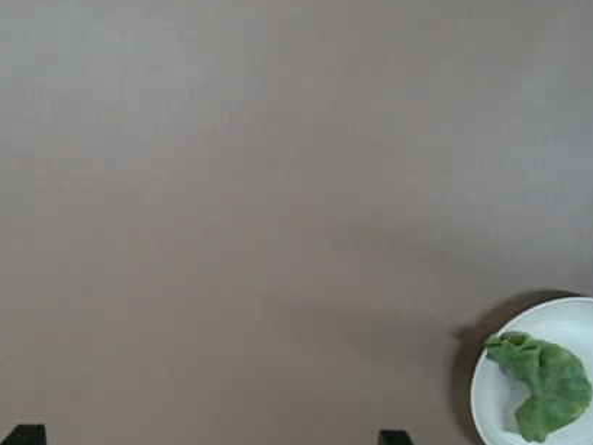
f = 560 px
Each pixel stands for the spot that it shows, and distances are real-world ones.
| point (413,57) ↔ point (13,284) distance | 465mm |
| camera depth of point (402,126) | 564mm |
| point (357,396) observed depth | 600mm |
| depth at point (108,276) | 567mm |
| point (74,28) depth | 532mm |
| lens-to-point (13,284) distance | 562mm |
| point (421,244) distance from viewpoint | 582mm |
